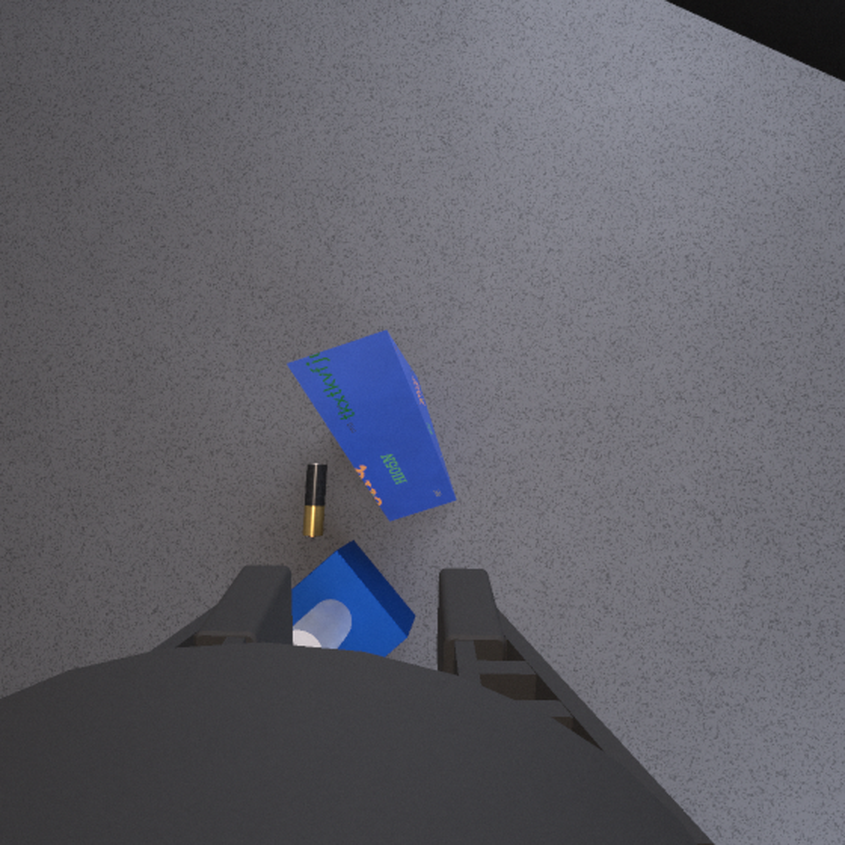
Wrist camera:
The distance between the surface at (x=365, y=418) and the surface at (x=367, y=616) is 5 inches.
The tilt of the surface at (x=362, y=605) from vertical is 90 degrees.
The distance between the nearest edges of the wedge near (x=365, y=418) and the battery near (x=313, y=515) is 1 inch.
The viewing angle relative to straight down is 7 degrees.
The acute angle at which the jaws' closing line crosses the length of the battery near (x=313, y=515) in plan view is 88 degrees.
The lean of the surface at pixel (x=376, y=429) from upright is 34 degrees.
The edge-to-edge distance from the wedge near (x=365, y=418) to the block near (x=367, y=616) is 1 inch.
